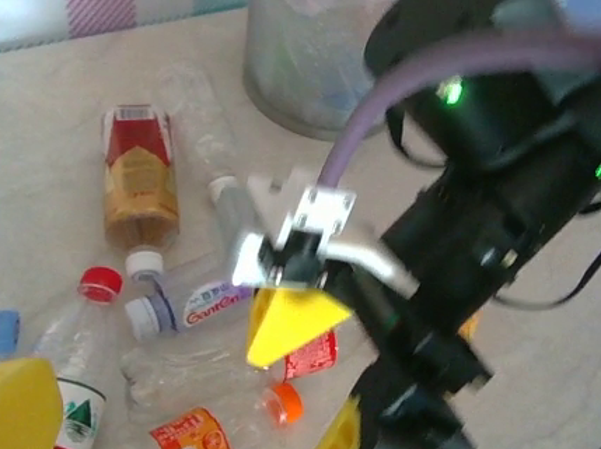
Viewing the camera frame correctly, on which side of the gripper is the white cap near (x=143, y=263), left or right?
Left

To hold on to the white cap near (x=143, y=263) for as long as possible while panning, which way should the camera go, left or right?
Left

